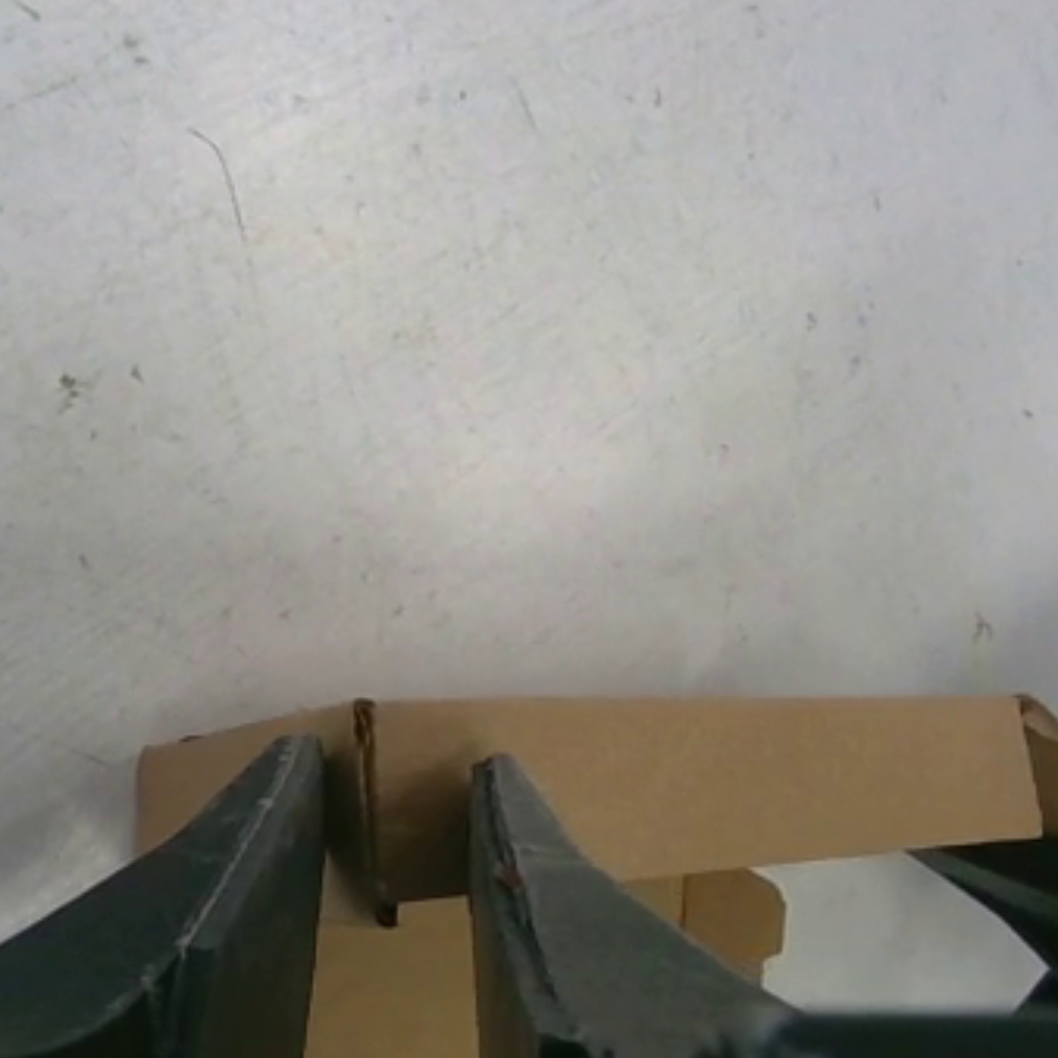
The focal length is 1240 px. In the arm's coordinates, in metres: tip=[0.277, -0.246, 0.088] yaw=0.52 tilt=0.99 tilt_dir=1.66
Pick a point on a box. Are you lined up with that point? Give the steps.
Box: pixel (680, 793)
Where the gripper would land if lowered vertically: (381, 772)
Offset right in the image ≈ 0.041 m
Offset up in the image ≈ -0.004 m
Image right, in the arm's axes = (cos(yaw), sin(yaw)) = (cos(0.52), sin(0.52)) = (0.868, 0.497)
Image up, in the arm's axes = (-sin(yaw), cos(yaw)) = (-0.497, 0.868)
Move = offset right · image right + offset up · image up = 0.041 · (0.868, 0.497) + (-0.004) · (-0.497, 0.868) = (0.038, 0.017) m
Target = tip + move = (0.277, -0.246) + (0.038, 0.017) = (0.315, -0.229) m
Distance to move = √(0.038² + 0.017²) = 0.042 m
Lined up (within 0.02 m)? 0.042 ≥ 0.02, so no
